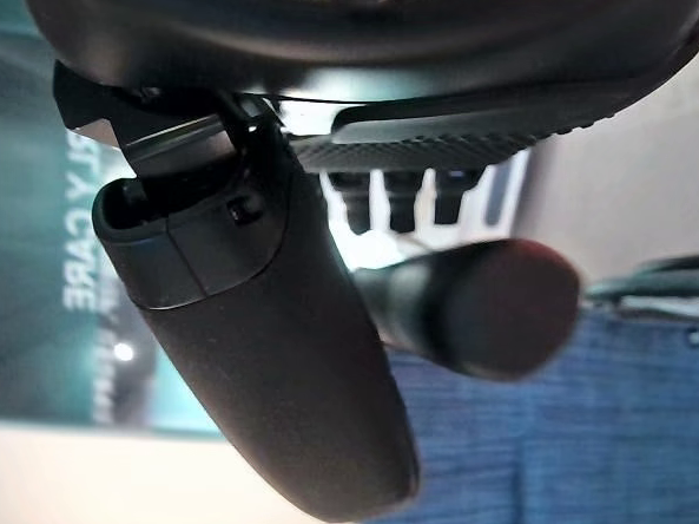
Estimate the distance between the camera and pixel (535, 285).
7.2cm.
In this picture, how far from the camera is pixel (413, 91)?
5.3cm.
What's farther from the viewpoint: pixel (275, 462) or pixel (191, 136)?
Pixel (275, 462).
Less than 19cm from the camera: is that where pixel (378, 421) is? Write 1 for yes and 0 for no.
1
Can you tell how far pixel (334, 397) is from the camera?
7.4cm.
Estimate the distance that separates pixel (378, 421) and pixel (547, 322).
4.3cm.
